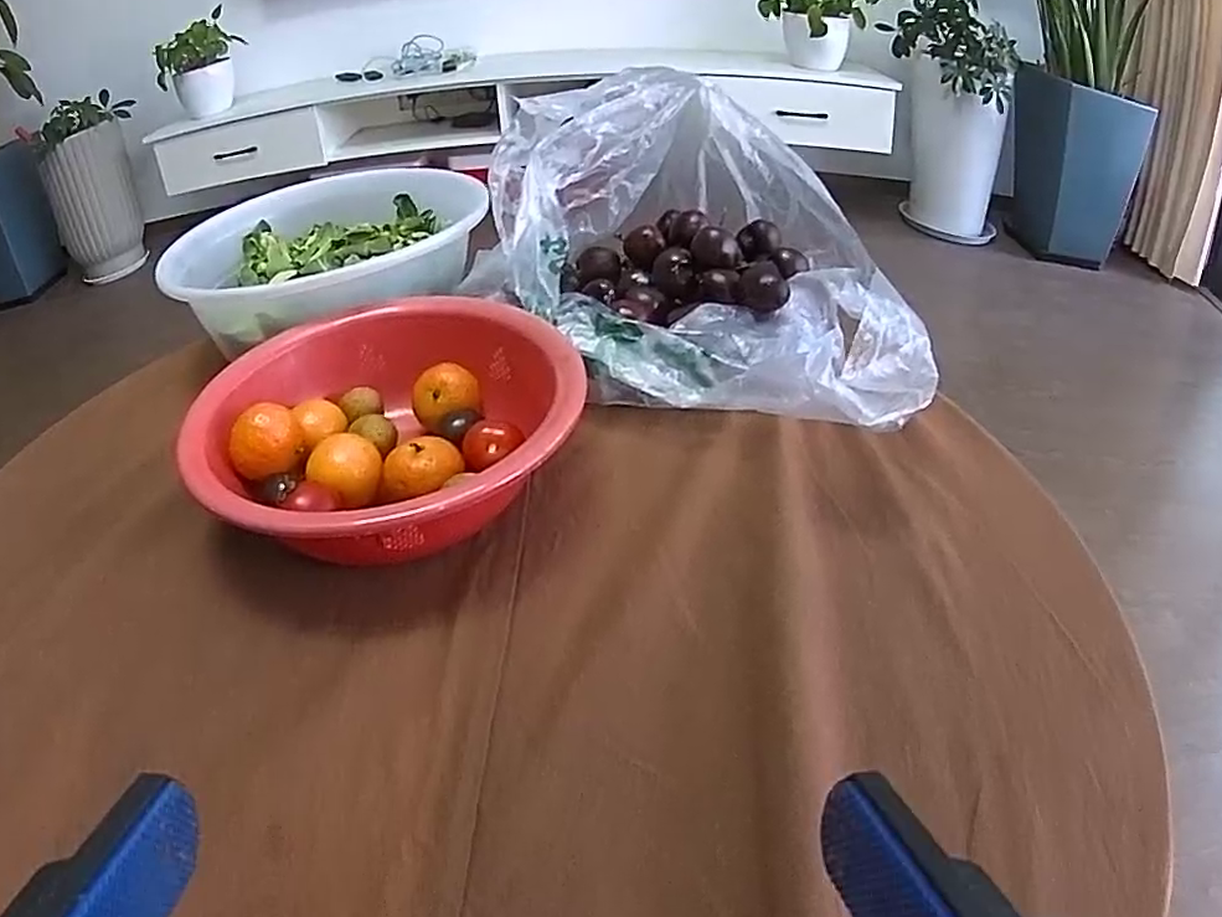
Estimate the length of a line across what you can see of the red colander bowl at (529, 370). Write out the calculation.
True span: about 18.3 cm
Opposite edges: (187, 489), (584, 379)
Apparent span = sqrt((584 - 187)^2 + (489 - 379)^2) = 412 px
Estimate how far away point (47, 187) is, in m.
1.81
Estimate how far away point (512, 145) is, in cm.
40.8
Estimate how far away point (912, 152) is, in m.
1.66
